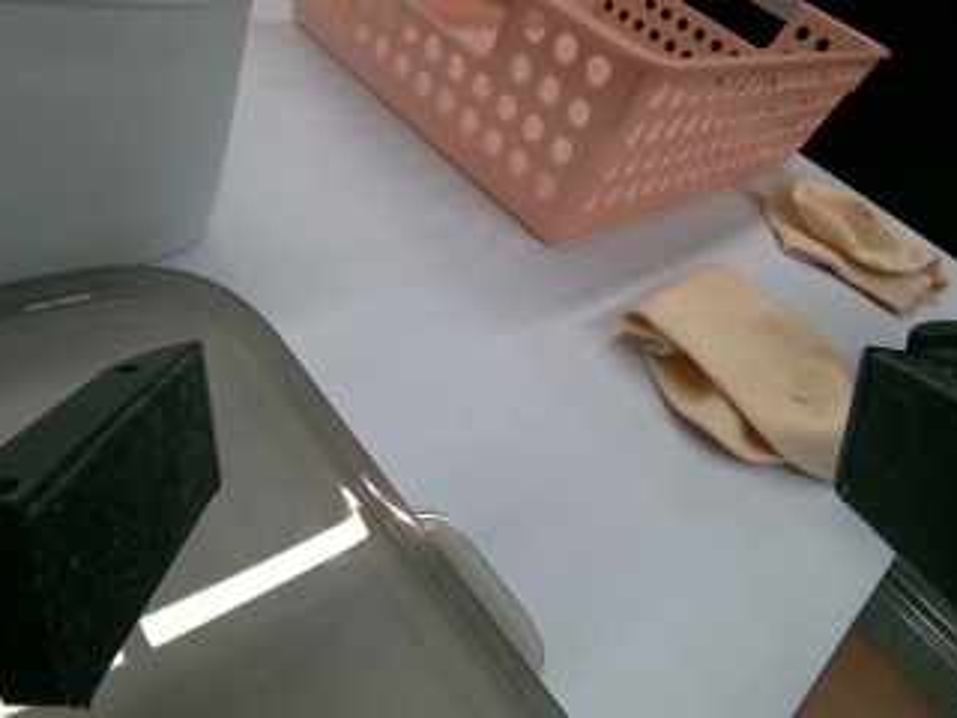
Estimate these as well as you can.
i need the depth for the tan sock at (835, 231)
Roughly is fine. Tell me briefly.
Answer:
In this image, the depth of the tan sock at (835, 231) is roughly 35 cm.
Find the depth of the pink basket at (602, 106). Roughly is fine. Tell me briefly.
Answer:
From where the picture was taken, the pink basket at (602, 106) is about 22 cm away.
